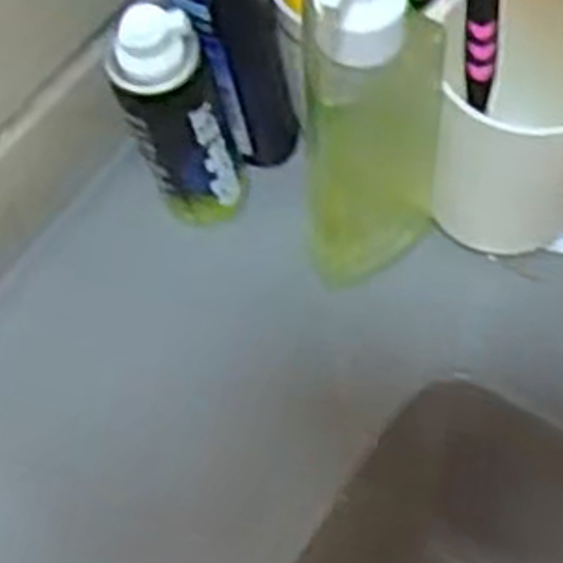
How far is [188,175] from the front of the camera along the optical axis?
446mm

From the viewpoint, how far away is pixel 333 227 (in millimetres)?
443

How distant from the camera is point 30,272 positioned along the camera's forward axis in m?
0.480

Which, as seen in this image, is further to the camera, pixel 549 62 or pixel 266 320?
pixel 266 320

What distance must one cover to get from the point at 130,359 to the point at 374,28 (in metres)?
0.182

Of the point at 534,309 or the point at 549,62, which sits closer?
the point at 549,62

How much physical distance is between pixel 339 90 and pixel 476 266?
0.141m

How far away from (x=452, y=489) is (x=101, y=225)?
7.26 inches

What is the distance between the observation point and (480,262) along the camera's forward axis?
1.621ft

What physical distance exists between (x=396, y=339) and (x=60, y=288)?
0.131 metres

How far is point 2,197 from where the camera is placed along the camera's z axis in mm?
479

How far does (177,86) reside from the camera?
40.1 centimetres

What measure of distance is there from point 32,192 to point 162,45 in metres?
0.120

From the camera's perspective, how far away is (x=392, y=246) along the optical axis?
1.534ft

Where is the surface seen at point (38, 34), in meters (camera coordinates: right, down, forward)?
(-0.087, -0.089, 0.446)

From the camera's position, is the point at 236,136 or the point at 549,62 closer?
the point at 549,62

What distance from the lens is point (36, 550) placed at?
0.455 meters

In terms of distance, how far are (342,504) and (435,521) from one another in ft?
0.321

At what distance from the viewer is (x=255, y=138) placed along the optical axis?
0.480 meters

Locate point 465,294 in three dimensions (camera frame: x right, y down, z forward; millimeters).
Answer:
(74, 5, 493)

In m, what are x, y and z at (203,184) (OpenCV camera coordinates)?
(-0.028, -0.036, 0.455)
